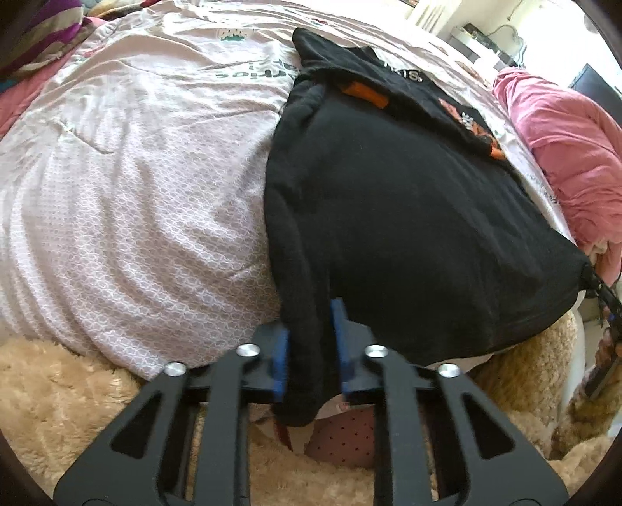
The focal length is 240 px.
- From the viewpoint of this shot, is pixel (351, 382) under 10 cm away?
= Yep.
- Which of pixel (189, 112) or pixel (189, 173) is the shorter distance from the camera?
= pixel (189, 173)
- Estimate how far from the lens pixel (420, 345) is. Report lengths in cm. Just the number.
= 13.5
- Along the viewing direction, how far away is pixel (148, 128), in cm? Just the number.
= 13.4
